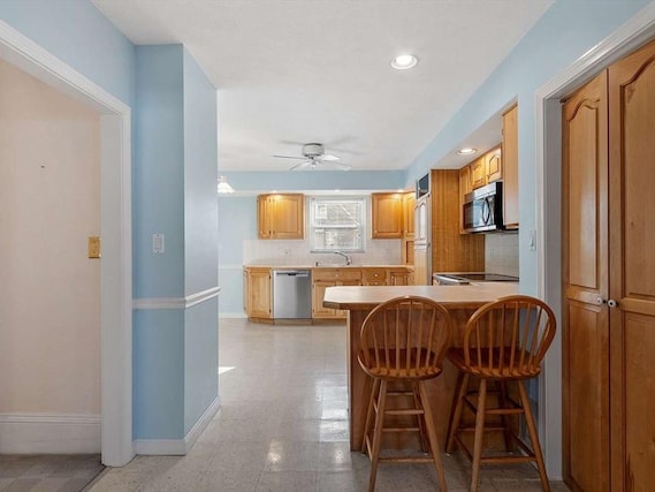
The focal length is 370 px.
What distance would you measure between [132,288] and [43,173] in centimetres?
90

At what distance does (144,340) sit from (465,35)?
2.53 metres

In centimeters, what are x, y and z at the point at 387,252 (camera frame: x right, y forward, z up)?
(105, 643, -12)

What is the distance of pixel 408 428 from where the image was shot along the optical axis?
2.18 meters

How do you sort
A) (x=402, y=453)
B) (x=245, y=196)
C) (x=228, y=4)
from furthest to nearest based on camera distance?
(x=245, y=196) > (x=402, y=453) > (x=228, y=4)

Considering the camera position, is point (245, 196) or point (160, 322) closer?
point (160, 322)

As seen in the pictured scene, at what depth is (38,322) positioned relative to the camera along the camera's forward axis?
2.31 metres

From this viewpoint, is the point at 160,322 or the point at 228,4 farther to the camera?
the point at 160,322

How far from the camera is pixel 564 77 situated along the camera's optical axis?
165 centimetres

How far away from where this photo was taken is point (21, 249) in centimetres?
231

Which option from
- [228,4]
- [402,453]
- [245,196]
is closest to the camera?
[228,4]

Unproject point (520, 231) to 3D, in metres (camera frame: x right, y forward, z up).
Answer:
(1.11, 2.08, 0.09)

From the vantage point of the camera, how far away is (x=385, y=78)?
263 cm

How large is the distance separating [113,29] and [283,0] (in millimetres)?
958

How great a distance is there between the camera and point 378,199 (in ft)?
20.1

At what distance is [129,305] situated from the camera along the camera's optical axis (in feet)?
6.98

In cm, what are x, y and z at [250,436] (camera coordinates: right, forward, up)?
(-49, 237, -120)

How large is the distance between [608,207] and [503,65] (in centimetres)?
128

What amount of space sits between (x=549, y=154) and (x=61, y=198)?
2.75m

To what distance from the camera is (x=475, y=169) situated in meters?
3.77

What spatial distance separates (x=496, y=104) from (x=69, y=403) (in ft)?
10.7

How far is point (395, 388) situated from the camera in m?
2.17

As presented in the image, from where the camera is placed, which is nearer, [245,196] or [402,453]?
[402,453]
